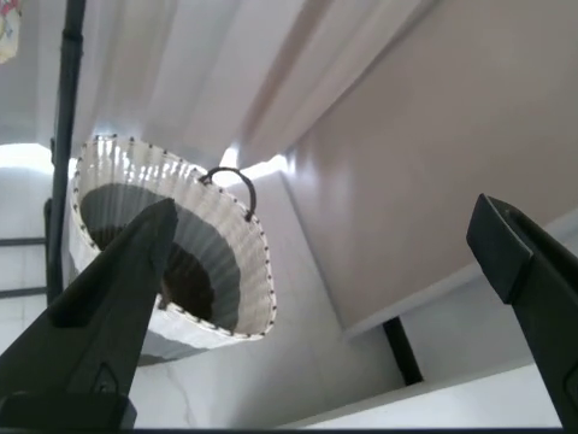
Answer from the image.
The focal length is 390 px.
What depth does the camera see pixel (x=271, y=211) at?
Pixel (x=271, y=211) sits about 1.521 m away.

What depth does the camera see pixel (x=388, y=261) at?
Pixel (x=388, y=261) sits about 1.316 m away.

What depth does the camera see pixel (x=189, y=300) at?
Pixel (x=189, y=300) sits about 1.079 m away.

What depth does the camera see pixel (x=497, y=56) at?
Pixel (x=497, y=56) sits about 1.050 m away.

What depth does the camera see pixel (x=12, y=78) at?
Pixel (x=12, y=78) sits about 0.938 m away.

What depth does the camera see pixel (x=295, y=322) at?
Pixel (x=295, y=322) sits about 1.369 m away.

